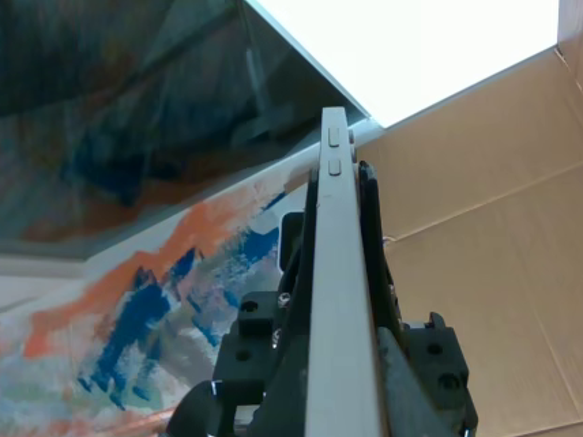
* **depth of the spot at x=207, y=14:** 102 cm.
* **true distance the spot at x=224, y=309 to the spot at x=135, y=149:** 48 cm.
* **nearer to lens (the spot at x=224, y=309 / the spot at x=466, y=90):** The spot at x=466, y=90.
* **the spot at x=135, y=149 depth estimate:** 115 cm.
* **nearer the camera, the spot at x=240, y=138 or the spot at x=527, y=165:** The spot at x=527, y=165.
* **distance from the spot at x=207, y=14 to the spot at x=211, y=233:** 50 cm.
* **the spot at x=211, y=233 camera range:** 102 cm.
